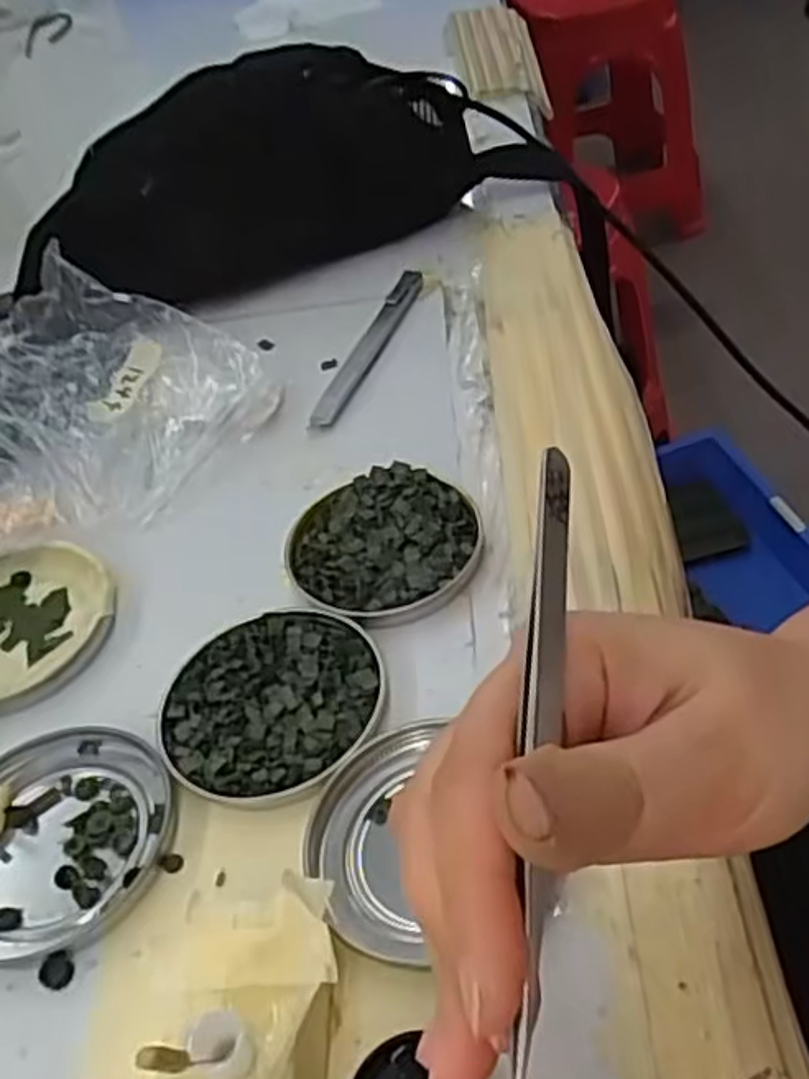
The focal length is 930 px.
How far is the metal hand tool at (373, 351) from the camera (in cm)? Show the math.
Edges: (420, 271), (314, 429)
Actual size parallel to the image plane ≈ 9.9 cm
Apparent size = √((420 - 314)² + (429 - 271)²) = 190 px
Depth = focal length × actual size / apparent size = 930 × 9.9 / 190 = 48.5 cm
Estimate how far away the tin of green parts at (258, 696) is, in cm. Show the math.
Edges: (160, 709), (383, 708)
Actual size parallel to the image plane ≈ 8.0 cm
Apparent size = √((383 - 160)² + (709 - 708)²) = 223 px
Depth = focal length × actual size / apparent size = 930 × 8.0 / 223 = 33.4 cm
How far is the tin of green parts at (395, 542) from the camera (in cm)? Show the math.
Edges: (286, 542), (484, 542)
Actual size parallel to the image plane ≈ 8.1 cm
Apparent size = 484 - 286 = 198 px
Depth = focal length × actual size / apparent size = 930 × 8.1 / 198 = 38.0 cm
